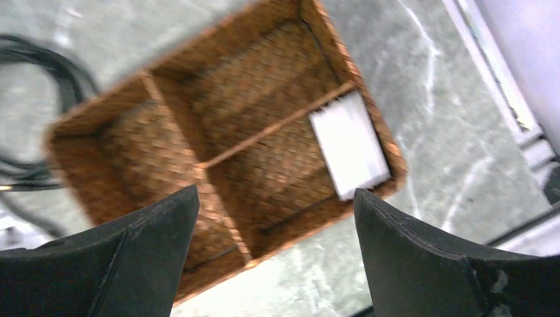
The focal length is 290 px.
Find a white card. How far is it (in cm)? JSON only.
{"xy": [350, 144], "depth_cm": 25.5}
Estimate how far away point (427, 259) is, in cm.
7.1
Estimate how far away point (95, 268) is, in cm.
7.0
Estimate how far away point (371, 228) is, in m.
0.116
